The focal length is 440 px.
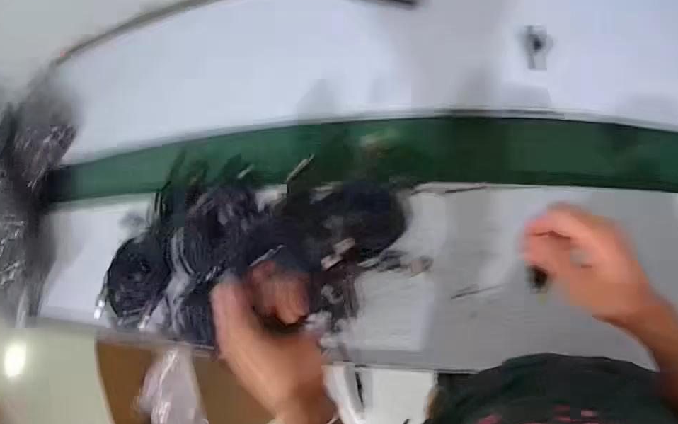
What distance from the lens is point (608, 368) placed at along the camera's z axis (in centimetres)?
33.8

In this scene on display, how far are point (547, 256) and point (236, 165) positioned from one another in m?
0.460

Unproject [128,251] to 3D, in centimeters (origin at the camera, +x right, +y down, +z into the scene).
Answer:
(-35.0, 5.2, 66.1)

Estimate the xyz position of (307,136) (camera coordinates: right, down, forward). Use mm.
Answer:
(-46, -105, 603)

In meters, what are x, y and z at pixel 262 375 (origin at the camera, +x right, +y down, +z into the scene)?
(-0.062, 0.121, 0.314)

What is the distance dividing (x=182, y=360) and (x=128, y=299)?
1.263ft

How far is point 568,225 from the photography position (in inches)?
11.57

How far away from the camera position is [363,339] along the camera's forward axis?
0.524m

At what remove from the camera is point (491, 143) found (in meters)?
0.539

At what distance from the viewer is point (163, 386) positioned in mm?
939

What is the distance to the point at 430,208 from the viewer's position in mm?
537

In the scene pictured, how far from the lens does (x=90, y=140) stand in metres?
0.776

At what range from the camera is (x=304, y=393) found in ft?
1.076

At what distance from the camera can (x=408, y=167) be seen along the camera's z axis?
54.9 centimetres
